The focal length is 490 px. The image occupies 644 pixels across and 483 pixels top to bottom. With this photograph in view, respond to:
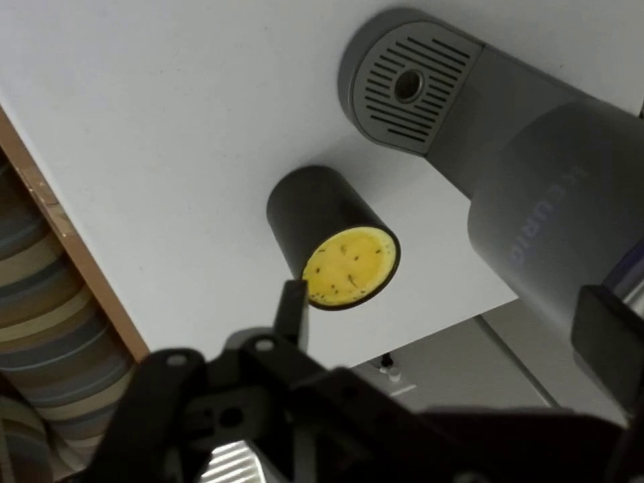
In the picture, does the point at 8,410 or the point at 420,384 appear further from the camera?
the point at 420,384

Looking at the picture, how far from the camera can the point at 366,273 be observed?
0.418 meters

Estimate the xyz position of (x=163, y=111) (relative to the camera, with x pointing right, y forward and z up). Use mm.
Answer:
(-119, 380, 98)

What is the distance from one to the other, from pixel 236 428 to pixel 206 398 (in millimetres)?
12

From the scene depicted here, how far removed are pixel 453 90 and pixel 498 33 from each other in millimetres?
73

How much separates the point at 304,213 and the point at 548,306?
0.747 feet

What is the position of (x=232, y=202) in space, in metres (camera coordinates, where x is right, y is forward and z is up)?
(-0.080, 0.447, 0.035)

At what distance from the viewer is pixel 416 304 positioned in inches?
24.82

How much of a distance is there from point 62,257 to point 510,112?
43.4 cm

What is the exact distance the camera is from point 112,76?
0.354m

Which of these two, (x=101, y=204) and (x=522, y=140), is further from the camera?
(x=101, y=204)

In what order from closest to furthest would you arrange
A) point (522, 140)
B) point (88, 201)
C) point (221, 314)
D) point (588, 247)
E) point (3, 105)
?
point (588, 247) → point (522, 140) → point (3, 105) → point (88, 201) → point (221, 314)

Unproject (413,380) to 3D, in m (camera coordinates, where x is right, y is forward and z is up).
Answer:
(0.205, 1.087, -0.310)

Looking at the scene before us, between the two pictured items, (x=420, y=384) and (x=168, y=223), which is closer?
(x=168, y=223)

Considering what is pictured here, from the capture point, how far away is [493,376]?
1.049 m

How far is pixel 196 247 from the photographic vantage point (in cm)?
46.3

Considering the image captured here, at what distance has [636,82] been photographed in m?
0.531

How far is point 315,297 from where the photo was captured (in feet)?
1.350

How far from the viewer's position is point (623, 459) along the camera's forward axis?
70 millimetres

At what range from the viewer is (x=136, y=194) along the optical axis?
0.411 meters

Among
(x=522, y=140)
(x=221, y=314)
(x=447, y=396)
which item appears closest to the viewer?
(x=522, y=140)

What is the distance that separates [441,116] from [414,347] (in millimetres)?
785

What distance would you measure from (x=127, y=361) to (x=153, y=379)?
0.543 meters
